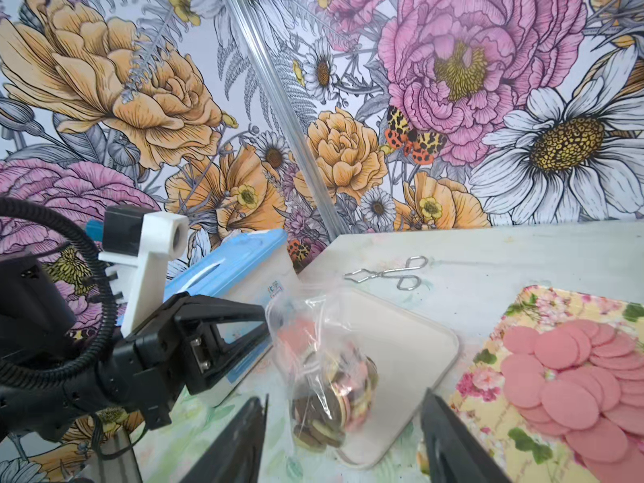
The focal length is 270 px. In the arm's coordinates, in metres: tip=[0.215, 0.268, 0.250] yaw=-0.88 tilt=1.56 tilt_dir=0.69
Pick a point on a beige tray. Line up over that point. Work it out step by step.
Beige tray: pixel (417, 346)
Spot straight below the gripper: below the picture
Gap right in the picture ≈ 0.013 m
Gap up in the picture ≈ 0.241 m
Picture right, in the arm's axes = (cos(yaw), sin(yaw)) = (cos(-0.88), sin(-0.88)) = (0.637, -0.771)
Picture up, in the arm's axes = (-sin(yaw), cos(yaw)) = (0.771, 0.637)
Move = gap right * picture right + gap up * picture up = 0.013 * (0.637, -0.771) + 0.241 * (0.771, 0.637) = (0.194, 0.143) m
Target = tip + move = (0.215, 0.268) + (0.194, 0.143) = (0.409, 0.411) m
Distance to move = sqrt(0.194^2 + 0.143^2) = 0.241 m
Lined up before moving (within 0.02 m)? 0.241 >= 0.02, so no
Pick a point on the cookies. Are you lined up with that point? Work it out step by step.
Cookies: pixel (336, 397)
Spot straight below the gripper: below the picture
Gap right in the picture ≈ -0.048 m
Gap up in the picture ≈ 0.080 m
Picture right, in the arm's axes = (cos(yaw), sin(yaw)) = (cos(-0.88), sin(-0.88)) = (0.637, -0.771)
Picture up, in the arm's axes = (-sin(yaw), cos(yaw)) = (0.771, 0.637)
Move = gap right * picture right + gap up * picture up = -0.048 * (0.637, -0.771) + 0.080 * (0.771, 0.637) = (0.031, 0.088) m
Target = tip + move = (0.215, 0.268) + (0.031, 0.088) = (0.246, 0.356) m
Distance to move = sqrt(0.031^2 + 0.088^2) = 0.093 m
Lined up (within 0.02 m)? 0.093 >= 0.02, so no
